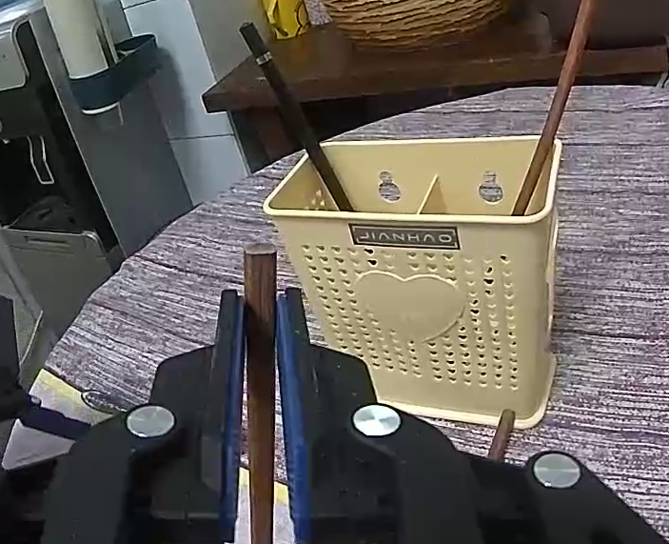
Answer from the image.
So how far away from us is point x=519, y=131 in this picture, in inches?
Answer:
23.4 in
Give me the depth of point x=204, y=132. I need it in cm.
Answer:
113.6 cm
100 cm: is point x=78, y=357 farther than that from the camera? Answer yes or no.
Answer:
no
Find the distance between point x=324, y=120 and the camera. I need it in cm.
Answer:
106.8 cm
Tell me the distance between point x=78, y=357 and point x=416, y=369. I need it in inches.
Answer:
11.8 in
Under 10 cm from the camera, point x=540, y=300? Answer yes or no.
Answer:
no
